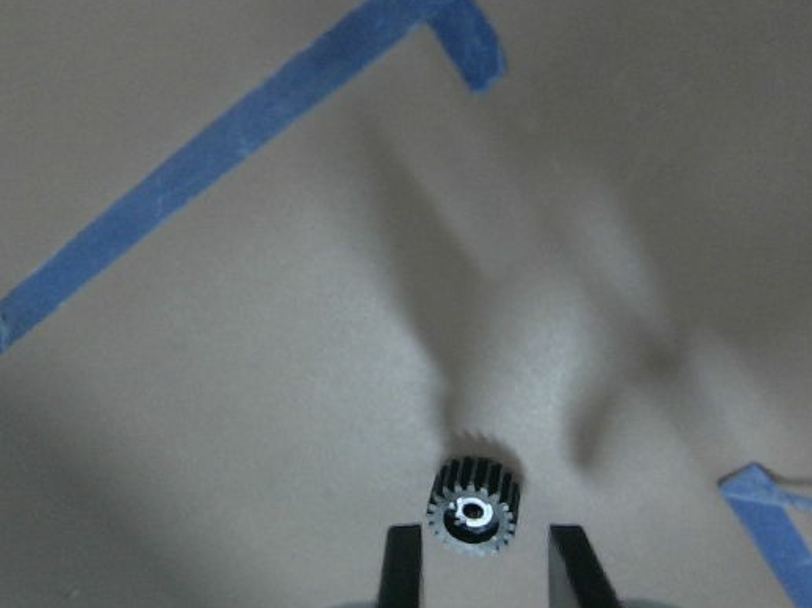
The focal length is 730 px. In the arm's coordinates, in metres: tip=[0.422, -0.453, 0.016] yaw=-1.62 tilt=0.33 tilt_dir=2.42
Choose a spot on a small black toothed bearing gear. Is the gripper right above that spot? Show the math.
Small black toothed bearing gear: pixel (475, 495)
Where the gripper would land: (493, 539)
Gap right in the image ~ -0.005 m
Gap up in the image ~ 0.012 m
Image right, in the arm's axes = (cos(yaw), sin(yaw)) = (cos(-1.62), sin(-1.62)) = (-0.049, -0.999)
Image up, in the arm's axes = (-sin(yaw), cos(yaw)) = (0.999, -0.049)
Move = gap right * image right + gap up * image up = -0.005 * (-0.049, -0.999) + 0.012 * (0.999, -0.049) = (0.012, 0.004) m
Target = tip + move = (0.422, -0.453) + (0.012, 0.004) = (0.434, -0.449) m
Distance to move = sqrt(0.012**2 + 0.004**2) = 0.013 m
Lined up (within 0.02 m)? 0.013 < 0.02, so yes
